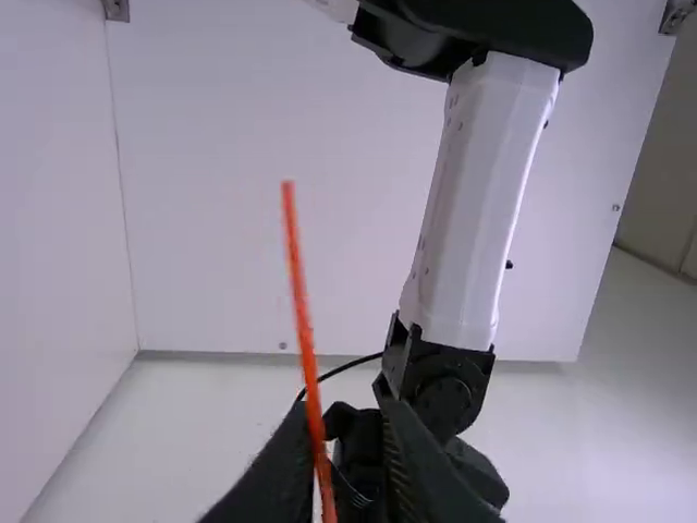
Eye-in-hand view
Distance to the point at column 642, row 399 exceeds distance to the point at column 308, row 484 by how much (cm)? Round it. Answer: Roughly 86 centimeters.
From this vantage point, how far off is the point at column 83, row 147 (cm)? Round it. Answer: Estimated at 63 centimeters.
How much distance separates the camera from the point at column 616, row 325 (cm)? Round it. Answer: The camera is 126 centimeters from the point at column 616, row 325.
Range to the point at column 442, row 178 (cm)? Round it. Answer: Close to 28 centimeters.
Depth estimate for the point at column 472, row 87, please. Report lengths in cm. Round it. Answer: I'd estimate 26 centimeters.
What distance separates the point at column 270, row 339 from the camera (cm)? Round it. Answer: Its depth is about 91 centimeters.
